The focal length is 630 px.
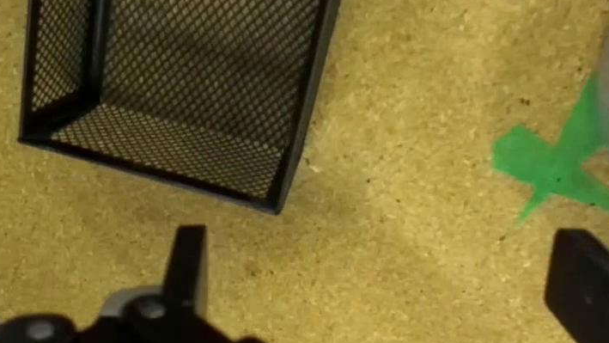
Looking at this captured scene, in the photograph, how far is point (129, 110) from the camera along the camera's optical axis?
0.27 m

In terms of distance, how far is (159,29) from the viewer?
259 mm

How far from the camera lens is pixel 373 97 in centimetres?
25.8

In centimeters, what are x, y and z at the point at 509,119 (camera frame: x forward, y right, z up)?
(25.5, 8.1, 2.1)

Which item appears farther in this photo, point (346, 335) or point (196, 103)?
point (346, 335)

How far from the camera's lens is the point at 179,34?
259 millimetres

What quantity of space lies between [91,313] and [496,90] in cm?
21.6

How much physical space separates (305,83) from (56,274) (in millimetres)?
160

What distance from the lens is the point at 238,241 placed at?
0.943 feet

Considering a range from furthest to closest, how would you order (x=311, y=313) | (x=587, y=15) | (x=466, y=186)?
(x=311, y=313), (x=466, y=186), (x=587, y=15)

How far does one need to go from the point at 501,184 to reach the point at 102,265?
0.19m

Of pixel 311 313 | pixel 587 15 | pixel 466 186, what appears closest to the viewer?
pixel 587 15

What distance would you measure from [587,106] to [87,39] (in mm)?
201

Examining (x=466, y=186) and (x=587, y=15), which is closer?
(x=587, y=15)

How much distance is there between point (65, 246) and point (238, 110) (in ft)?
0.37

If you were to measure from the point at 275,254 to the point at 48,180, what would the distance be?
0.367 ft

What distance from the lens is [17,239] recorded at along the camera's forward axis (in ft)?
0.99

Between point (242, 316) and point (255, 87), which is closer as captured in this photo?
point (255, 87)

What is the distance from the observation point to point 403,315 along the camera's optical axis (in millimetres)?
289

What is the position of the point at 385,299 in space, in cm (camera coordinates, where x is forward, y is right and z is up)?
(28.8, 3.6, -5.8)

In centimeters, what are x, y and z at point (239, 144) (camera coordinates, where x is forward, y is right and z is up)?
(26.8, -2.8, 1.1)

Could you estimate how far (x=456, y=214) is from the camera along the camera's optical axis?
0.27 meters

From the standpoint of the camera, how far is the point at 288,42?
10.03 inches
